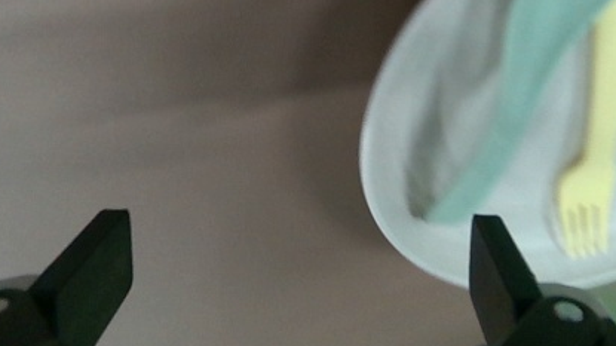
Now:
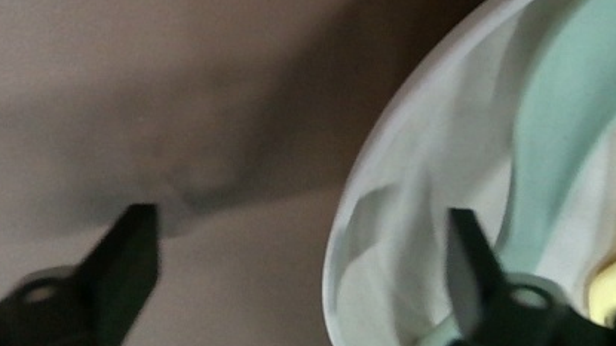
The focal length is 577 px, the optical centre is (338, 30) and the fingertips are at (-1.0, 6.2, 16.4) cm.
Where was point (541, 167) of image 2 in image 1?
[523, 70]
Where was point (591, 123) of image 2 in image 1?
[561, 35]
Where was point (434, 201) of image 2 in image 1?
[442, 97]
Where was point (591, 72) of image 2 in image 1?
out of view
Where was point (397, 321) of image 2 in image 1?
[408, 193]
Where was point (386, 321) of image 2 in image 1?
[402, 192]
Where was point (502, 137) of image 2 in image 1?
[495, 48]
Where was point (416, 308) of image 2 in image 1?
[423, 184]
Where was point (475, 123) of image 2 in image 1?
[475, 36]
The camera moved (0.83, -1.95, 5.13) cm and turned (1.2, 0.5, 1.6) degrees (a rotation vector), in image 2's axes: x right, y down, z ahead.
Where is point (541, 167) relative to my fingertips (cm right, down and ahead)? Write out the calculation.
Match in image 1: (523, 70)
Lens distortion: small
With the camera's turn undone = (523, 70) rotated by (-1.2, -0.5, -1.6) degrees = (519, 77)
Shift in y = 77 - 167 = -90 px
Pixels from centre = 77 - 30 = 47 px
Depth = (focal length * move down - pixels from centre * move ahead) / shift = (577 * (-1.95) - 47 * 5.13) / (-90) = (-1125.15 - 241.11) / (-90) = -1366.26 / (-90) = 15.2 cm
Right of the camera = (x - centre x) * depth / focal length = (541 - 338) * 15.2 / 577 = 5.3 cm
Down from the camera = (y - centre y) * depth / focal length = (167 - 30) * 15.2 / 577 = 3.6 cm
Offset = (right, down, depth) - fingertips = (5.3, 3.6, 15.2) - (-1.0, 6.2, 16.4) = (6.3, -2.6, -1.2) cm
Is that point where the fingertips would close? no
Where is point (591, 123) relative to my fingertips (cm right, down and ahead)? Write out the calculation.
Match in image 1: (561, 35)
Lens distortion: small
With the camera's turn undone = (561, 35) rotated by (-1.2, -0.5, -1.6) degrees = (556, 41)
Shift in y = 41 - 123 = -82 px
Pixels from centre = 41 - 30 = 11 px
Depth = (focal length * move down - pixels from centre * move ahead) / shift = (577 * (-1.95) - 11 * 5.13) / (-82) = (-1125.15 - 56.43) / (-82) = -1181.58 / (-82) = 14.4 cm
Right of the camera = (x - centre x) * depth / focal length = (591 - 338) * 14.4 / 577 = 6.3 cm
Down from the camera = (y - centre y) * depth / focal length = (123 - 30) * 14.4 / 577 = 2.3 cm
Offset = (right, down, depth) - fingertips = (6.3, 2.3, 14.4) - (-1.0, 6.2, 16.4) = (7.3, -3.9, -2.0) cm
Is that point where the fingertips would close? no
